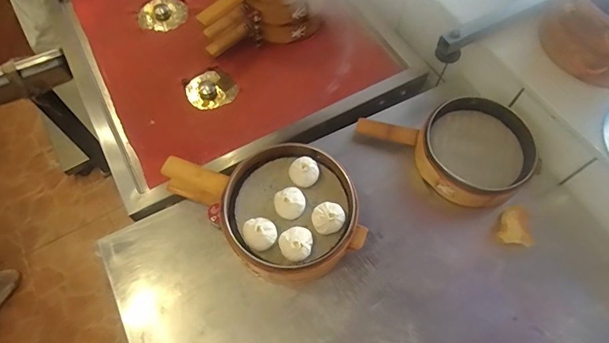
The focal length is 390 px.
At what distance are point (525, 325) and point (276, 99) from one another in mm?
557

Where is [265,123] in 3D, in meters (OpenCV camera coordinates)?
(-0.074, -0.091, 0.745)

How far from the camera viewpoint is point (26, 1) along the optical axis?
1401mm

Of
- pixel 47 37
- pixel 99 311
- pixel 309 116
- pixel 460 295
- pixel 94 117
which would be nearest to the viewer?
pixel 460 295

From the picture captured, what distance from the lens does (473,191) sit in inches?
23.95

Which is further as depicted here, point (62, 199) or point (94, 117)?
point (62, 199)

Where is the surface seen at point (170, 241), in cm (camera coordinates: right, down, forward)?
(-20.9, 11.0, 61.7)

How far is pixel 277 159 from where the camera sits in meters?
0.584

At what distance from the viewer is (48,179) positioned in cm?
150.2

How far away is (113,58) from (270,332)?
626 mm

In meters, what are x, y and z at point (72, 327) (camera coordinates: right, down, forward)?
(-0.765, 0.515, 1.297)

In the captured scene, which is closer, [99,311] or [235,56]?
[235,56]

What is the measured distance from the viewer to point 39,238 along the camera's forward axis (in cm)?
141.0

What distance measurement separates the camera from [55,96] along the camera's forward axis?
1.045 meters

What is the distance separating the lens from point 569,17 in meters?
0.590

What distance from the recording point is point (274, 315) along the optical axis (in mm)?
564

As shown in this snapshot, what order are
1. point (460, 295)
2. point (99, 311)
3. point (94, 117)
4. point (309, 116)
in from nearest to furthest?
point (460, 295), point (309, 116), point (94, 117), point (99, 311)

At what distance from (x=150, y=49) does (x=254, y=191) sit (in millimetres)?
445

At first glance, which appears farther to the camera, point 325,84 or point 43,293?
point 43,293

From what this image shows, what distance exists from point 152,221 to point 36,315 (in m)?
1.015

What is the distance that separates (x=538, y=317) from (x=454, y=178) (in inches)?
8.92

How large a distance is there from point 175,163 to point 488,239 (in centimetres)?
50.0

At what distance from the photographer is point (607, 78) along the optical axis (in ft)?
1.936
